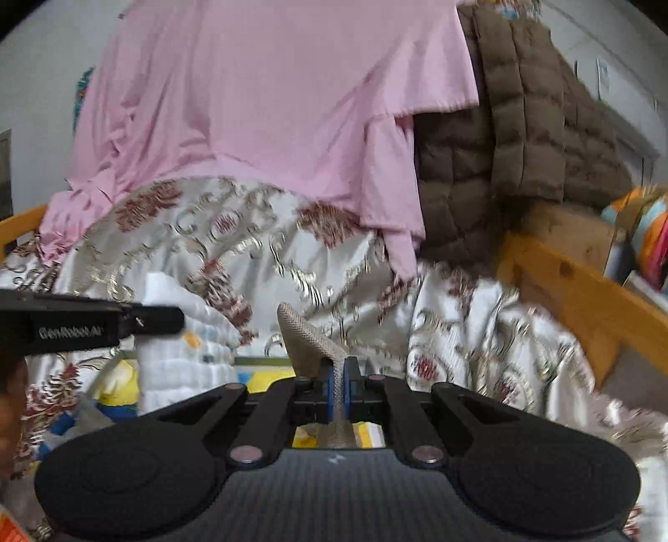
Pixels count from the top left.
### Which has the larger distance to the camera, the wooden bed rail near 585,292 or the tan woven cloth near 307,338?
Probably the wooden bed rail.

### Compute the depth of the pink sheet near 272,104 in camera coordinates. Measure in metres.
Around 0.729 metres.

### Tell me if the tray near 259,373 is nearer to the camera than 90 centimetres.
Yep.

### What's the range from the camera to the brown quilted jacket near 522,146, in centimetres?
Approximately 39.2 centimetres.

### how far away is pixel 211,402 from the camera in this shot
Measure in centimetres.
8.1 centimetres.

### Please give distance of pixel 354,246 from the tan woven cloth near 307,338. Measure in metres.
roughly 0.402 metres

